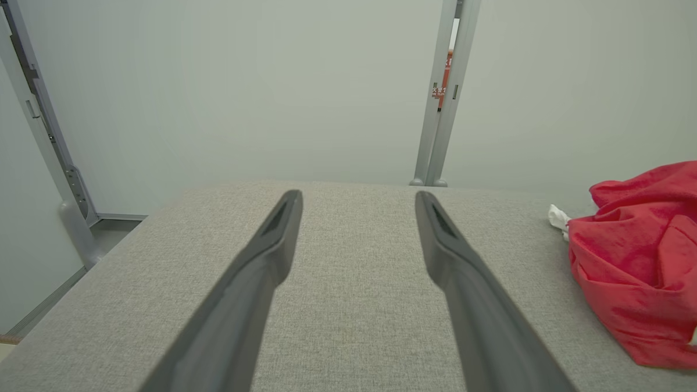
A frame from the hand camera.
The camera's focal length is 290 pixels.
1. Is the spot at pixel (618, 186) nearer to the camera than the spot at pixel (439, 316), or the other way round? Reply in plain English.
Between the spot at pixel (439, 316) and the spot at pixel (618, 186), the lens is nearest to the spot at pixel (439, 316).
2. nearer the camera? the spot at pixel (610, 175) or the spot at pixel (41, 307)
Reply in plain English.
The nearer to the camera, of the spot at pixel (610, 175) and the spot at pixel (41, 307), is the spot at pixel (41, 307).
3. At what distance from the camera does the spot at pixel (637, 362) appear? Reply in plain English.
In this image, the depth of the spot at pixel (637, 362) is roughly 22.0cm.
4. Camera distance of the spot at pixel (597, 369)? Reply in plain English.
Measured from the camera, the spot at pixel (597, 369) is 21.8cm away.
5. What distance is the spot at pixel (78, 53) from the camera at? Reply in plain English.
The distance from the camera to the spot at pixel (78, 53) comes out to 62.7cm.
